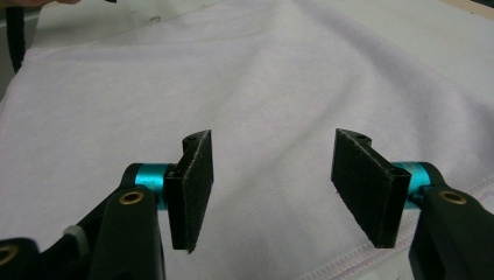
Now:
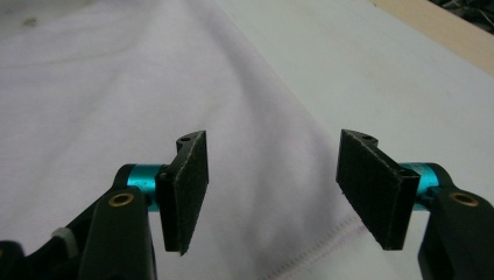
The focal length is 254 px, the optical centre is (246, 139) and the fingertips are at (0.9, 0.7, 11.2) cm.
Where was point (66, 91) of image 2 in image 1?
[209, 62]
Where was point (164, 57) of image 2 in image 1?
[294, 41]
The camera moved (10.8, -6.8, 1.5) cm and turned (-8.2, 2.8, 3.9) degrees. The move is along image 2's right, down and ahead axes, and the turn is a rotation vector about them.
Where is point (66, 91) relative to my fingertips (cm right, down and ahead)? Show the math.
In image 1: (209, 62)
Lens distortion: small
Without the rotation = (209, 62) rotated by (8.2, -2.8, -3.9) degrees = (187, 23)
Shift in x = 187 - 66 = 121 px
Pixels from centre = 187 - 246 = -59 px
Depth = (focal length · move right - pixels from centre · move ahead) / shift = (254 · 10.8 - (-59) · 1.5) / 121 = (2743.2 - (-88.5)) / 121 = 2831.7 / 121 = 23.4 cm
Right of the camera = (x - centre x) · depth / focal length = (66 - 246) · 23.4 / 254 = -16.6 cm
Down from the camera = (y - centre y) · depth / focal length = (91 - 139) · 23.4 / 254 = -4.4 cm
From the fingertips = (right, down, depth) - fingertips = (-16.6, -4.4, 23.4) - (0.9, 0.7, 11.2) = (-17.5, -5.1, 12.2) cm
Between the fingers? no
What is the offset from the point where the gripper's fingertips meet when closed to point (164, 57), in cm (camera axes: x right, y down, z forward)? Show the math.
In image 1: (294, 41)
Lens distortion: small
Without the rotation = (294, 41) rotated by (8.2, -2.8, -3.9) degrees = (276, -5)
Shift in x = 276 - 164 = 112 px
Pixels from centre = 276 - 246 = 30 px
Depth = (focal length · move right - pixels from centre · move ahead) / shift = (254 · 10.8 - 30 · 1.5) / 112 = (2743.2 - 45) / 112 = 2698.2 / 112 = 24.1 cm
Right of the camera = (x - centre x) · depth / focal length = (164 - 246) · 24.1 / 254 = -7.8 cm
Down from the camera = (y - centre y) · depth / focal length = (57 - 139) · 24.1 / 254 = -7.8 cm
From the fingertips = (right, down, depth) - fingertips = (-7.8, -7.8, 24.1) - (0.9, 0.7, 11.2) = (-8.7, -8.5, 12.9) cm
Between the fingers? no
